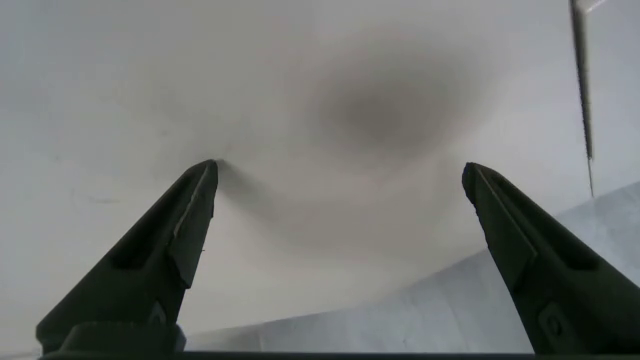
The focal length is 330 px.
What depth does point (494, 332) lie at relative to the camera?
565 mm

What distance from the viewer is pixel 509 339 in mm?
551
